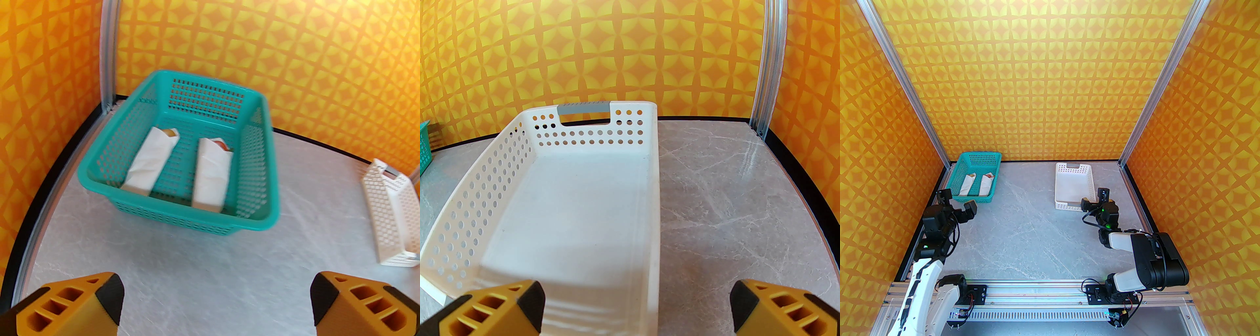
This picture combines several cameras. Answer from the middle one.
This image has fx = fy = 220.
[request] How long would a straight line from the surface at (752, 127) to the white basket at (590, 137) be?
[reply] Roughly 372 mm.
[request] whats closer to the camera the surface at (742, 245) or the white basket at (590, 137)
[reply] The surface at (742, 245).
[request] Which one is more distant from the lens: the surface at (548, 317) or the surface at (487, 296)?
[reply] The surface at (548, 317).
[request] Could you estimate how far the surface at (565, 84) is from the camera?
[reply] Roughly 394 mm.
[request] Range to the surface at (757, 132)?
[reply] Roughly 437 mm.
